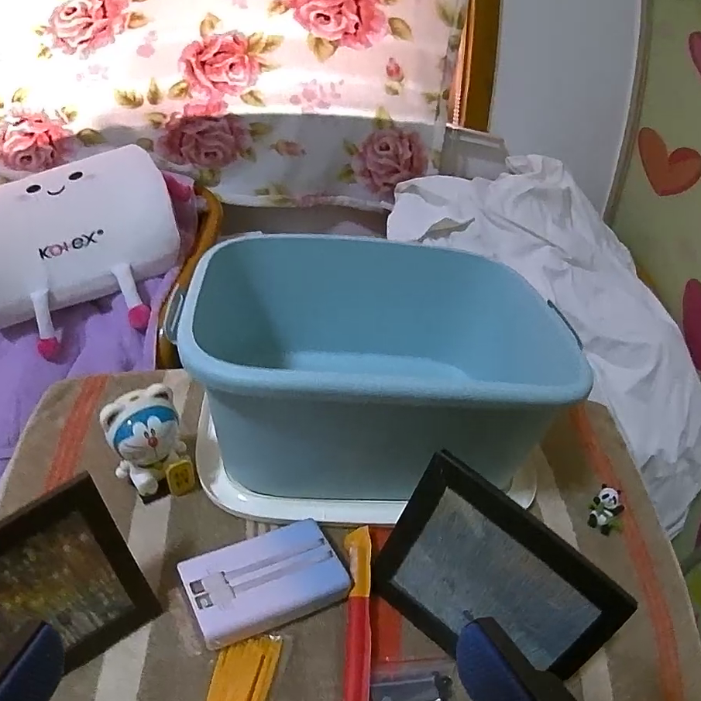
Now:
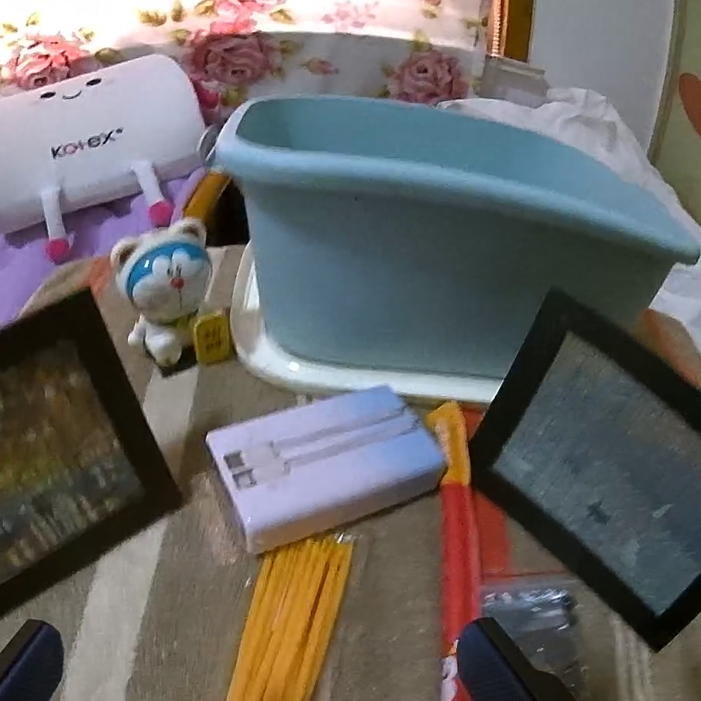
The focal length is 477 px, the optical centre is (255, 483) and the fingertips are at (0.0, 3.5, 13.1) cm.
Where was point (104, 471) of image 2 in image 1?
[107, 594]
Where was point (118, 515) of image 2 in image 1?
[117, 622]
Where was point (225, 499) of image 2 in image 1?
[191, 611]
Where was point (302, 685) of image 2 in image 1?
out of view
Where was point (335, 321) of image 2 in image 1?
[274, 469]
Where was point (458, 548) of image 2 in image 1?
[357, 645]
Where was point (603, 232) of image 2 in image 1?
[484, 404]
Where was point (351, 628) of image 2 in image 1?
[278, 700]
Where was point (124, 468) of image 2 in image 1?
[120, 591]
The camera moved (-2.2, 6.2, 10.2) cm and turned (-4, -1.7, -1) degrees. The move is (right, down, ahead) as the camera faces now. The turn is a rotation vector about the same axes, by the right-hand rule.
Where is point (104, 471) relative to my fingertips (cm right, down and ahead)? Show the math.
Same point in image 1: (107, 594)
Lens distortion: too large to triangulate
Depth by eye ≈ 23.6 cm
Right of the camera ≈ -7.7 cm
Down from the camera ≈ -0.6 cm
From the fingertips = (right, down, depth) - fingertips = (-7.7, -0.6, 23.6) - (0.0, 3.5, 13.1) = (-7.7, -4.1, 10.5) cm
Would the fingertips close on that exact spot? no
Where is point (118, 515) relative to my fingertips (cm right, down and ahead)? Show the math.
Same point in image 1: (117, 622)
Lens distortion: too large to triangulate
Depth by eye ≈ 25.0 cm
Right of the camera ≈ -7.4 cm
Down from the camera ≈ 1.7 cm
From the fingertips = (right, down, depth) - fingertips = (-7.4, 1.7, 25.0) - (0.0, 3.5, 13.1) = (-7.4, -1.8, 11.9) cm
Would the fingertips close on that exact spot? no
